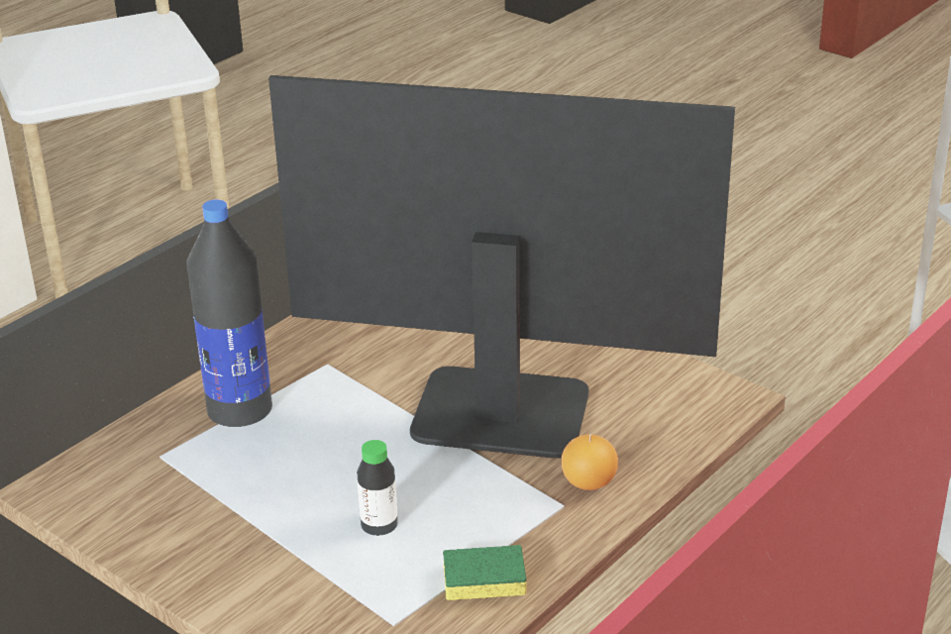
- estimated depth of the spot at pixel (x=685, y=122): 1.9 m.
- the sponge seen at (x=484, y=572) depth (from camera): 1.9 m.
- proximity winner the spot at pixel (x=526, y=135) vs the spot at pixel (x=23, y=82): The spot at pixel (x=526, y=135).
